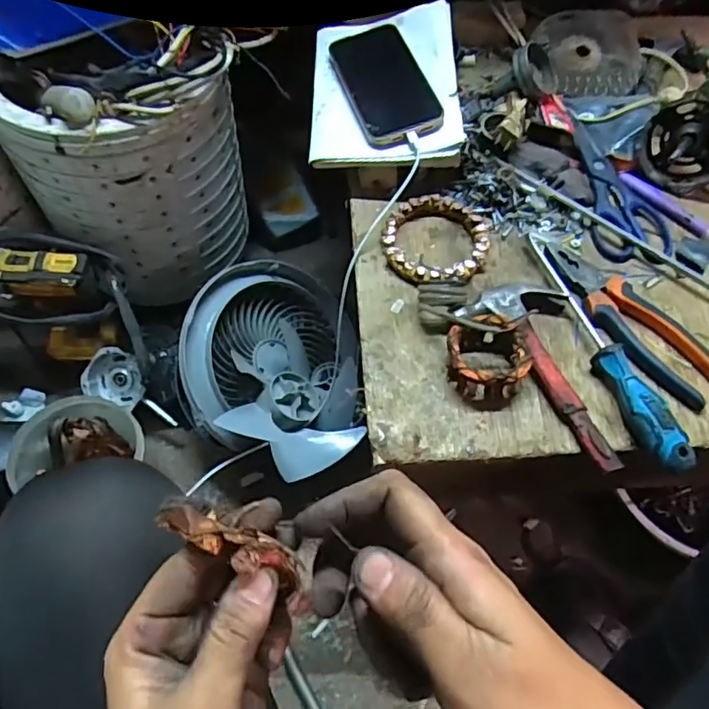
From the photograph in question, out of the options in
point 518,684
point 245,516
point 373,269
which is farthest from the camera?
point 373,269

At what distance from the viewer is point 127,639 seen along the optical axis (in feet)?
0.71

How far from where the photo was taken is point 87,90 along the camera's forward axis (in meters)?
0.60

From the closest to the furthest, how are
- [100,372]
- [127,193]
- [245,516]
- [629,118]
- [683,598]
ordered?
[245,516], [683,598], [629,118], [127,193], [100,372]

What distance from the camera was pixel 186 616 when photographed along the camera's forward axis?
0.23 m

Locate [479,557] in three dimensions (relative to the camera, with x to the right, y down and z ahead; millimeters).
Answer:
(46, 75, 212)

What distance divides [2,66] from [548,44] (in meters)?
0.62

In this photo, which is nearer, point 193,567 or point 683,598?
point 193,567

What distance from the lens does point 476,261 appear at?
21.13 inches

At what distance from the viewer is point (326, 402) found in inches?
28.60

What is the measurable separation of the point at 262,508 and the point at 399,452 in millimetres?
241

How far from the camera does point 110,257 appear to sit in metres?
0.70

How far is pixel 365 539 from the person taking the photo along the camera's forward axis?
0.742 ft

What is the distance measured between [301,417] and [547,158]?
0.39m

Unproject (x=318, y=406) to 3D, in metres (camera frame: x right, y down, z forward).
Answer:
(-0.044, 0.064, 0.700)

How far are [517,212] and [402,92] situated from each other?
166mm

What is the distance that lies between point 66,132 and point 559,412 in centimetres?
56.0

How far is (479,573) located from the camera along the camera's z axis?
0.21m

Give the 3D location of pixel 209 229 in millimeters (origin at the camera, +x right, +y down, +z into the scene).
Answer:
(-201, -173, 791)

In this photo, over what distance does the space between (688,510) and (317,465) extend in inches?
17.17

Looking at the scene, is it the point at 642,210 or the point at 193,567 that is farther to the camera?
the point at 642,210

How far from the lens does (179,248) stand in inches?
30.92

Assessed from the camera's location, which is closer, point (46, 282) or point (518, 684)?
point (518, 684)
